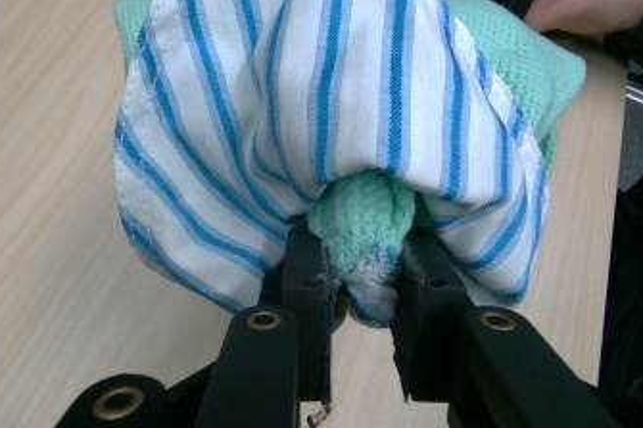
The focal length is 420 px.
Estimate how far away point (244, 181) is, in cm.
9.4
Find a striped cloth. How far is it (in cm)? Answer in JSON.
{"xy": [292, 93], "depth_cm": 7.7}
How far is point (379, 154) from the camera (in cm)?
7.4
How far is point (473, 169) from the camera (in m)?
0.077
